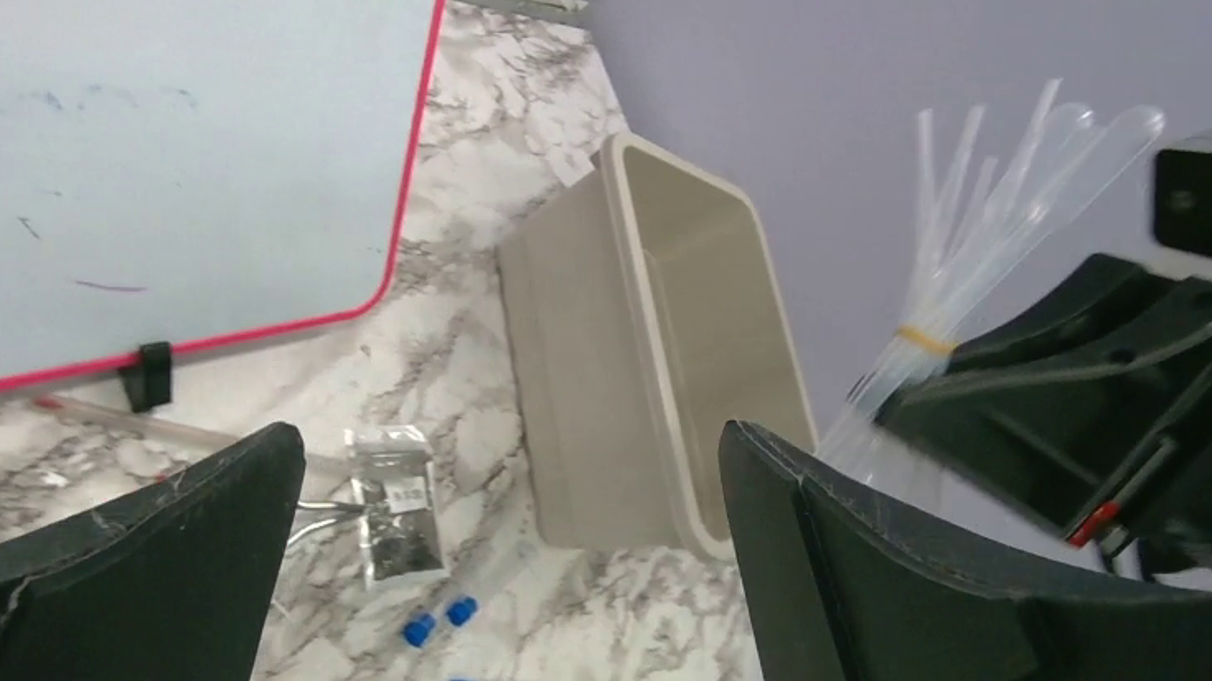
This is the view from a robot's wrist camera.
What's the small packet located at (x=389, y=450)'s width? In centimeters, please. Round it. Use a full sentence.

The small packet located at (x=389, y=450) is approximately 4 centimeters in width.

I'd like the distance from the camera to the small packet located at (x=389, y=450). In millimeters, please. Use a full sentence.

Measured from the camera, the small packet located at (x=389, y=450) is 444 millimeters away.

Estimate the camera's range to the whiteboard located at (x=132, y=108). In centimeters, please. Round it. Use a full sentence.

From the lens, the whiteboard located at (x=132, y=108) is about 27 centimeters away.

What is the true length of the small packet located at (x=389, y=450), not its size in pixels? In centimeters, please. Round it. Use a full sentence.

The estimated length of the small packet located at (x=389, y=450) is 9 centimeters.

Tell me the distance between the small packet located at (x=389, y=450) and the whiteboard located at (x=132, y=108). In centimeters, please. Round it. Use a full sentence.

The real-world distance between the small packet located at (x=389, y=450) and the whiteboard located at (x=132, y=108) is approximately 24 centimeters.

